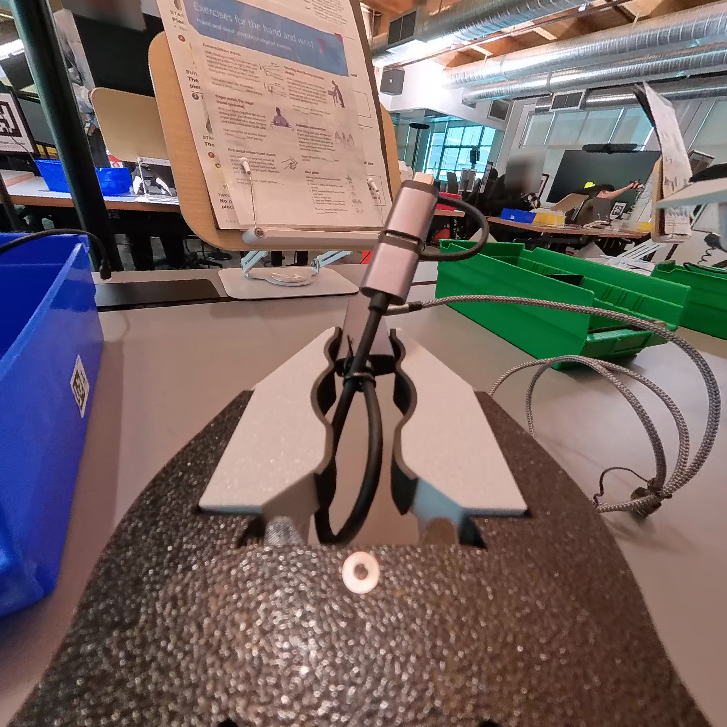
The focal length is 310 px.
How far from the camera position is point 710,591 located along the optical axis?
17.2 cm

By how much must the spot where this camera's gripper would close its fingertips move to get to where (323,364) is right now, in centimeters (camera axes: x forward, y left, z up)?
(-4.5, 1.4, -1.5)

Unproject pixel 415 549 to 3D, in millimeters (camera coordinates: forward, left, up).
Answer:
(53, -9, -32)

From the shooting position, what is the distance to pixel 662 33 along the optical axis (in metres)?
3.837

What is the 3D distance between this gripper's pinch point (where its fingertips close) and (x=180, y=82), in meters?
0.407

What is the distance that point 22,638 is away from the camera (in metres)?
0.125

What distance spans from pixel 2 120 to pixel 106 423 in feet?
8.419

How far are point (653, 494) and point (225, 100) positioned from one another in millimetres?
558

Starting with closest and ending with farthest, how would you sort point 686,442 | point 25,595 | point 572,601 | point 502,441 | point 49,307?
point 572,601 → point 502,441 → point 25,595 → point 49,307 → point 686,442

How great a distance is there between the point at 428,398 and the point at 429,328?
37.6cm

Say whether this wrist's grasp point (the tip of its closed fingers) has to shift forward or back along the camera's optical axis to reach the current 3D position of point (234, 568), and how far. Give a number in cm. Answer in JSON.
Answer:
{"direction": "back", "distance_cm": 10.2}

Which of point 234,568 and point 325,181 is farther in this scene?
point 325,181

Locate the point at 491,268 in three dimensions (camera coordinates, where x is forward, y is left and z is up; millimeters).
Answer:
(439, -184, 137)

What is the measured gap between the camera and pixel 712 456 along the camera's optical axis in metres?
0.273

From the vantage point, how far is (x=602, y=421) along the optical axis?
0.985 feet

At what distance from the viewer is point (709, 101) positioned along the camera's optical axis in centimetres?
493.6

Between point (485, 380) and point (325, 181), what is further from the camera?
point (325, 181)

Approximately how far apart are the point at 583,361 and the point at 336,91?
49.8 centimetres

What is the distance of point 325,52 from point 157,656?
624mm

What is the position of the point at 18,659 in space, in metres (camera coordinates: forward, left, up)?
(0.120, 0.135, -0.116)

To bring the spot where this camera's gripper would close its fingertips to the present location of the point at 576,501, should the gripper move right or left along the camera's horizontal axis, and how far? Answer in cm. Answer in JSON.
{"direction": "right", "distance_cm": 4.5}

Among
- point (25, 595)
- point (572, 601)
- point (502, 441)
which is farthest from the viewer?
point (25, 595)

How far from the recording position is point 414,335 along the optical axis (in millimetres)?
425

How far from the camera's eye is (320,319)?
0.433 metres

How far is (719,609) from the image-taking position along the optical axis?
0.164 m

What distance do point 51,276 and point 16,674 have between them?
0.300 metres

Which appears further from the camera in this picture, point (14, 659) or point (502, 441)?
point (14, 659)
